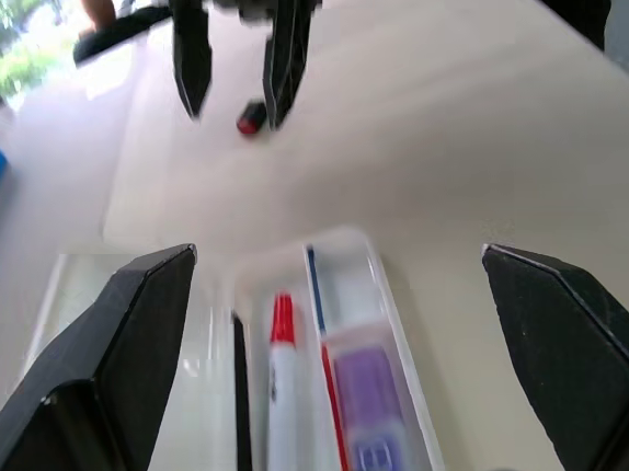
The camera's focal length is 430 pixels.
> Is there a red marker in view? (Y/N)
Y
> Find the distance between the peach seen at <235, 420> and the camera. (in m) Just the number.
no peach visible
